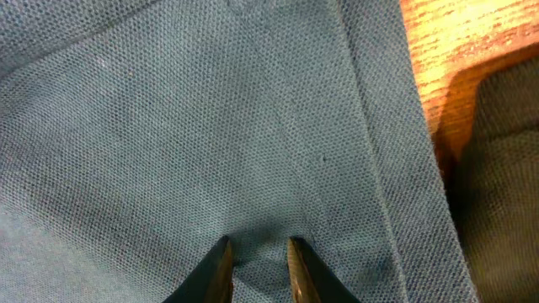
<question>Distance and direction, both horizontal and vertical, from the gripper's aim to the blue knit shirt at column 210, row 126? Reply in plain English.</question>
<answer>To face the blue knit shirt at column 210, row 126 head-on, the hand should translate 1.6cm left and 4.4cm up.</answer>
